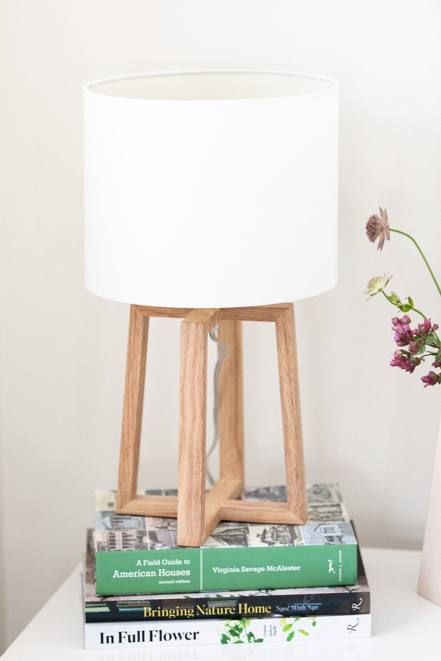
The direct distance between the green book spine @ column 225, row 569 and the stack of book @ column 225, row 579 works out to 0.01 m.
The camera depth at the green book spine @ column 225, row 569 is 1.22 m.
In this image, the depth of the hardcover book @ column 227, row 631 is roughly 1.22 m.
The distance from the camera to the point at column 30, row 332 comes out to 1.46 m.
